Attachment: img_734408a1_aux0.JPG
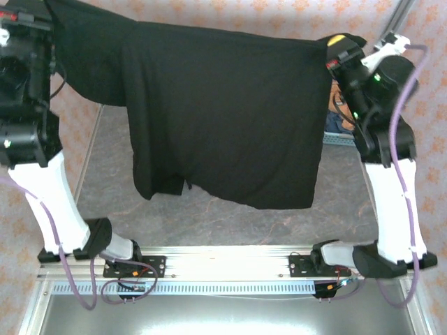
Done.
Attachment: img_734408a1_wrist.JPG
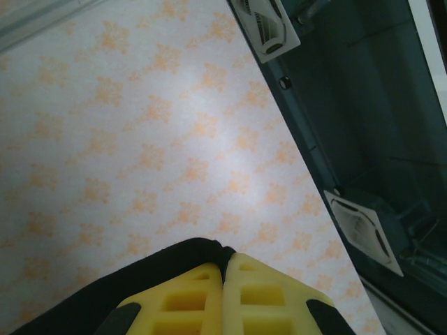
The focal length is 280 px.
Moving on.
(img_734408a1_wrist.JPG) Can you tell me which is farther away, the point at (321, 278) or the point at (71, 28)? Looks like the point at (321, 278).
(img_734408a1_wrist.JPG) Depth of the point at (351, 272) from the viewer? It's about 69.9 cm away.
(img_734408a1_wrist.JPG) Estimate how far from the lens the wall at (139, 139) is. 52.2 cm or so.
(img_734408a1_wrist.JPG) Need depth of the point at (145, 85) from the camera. It's roughly 50.5 cm from the lens.
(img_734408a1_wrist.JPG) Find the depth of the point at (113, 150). The camera is 51.5 cm from the point at (113, 150).
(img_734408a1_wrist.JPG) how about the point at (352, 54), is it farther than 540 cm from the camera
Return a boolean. False
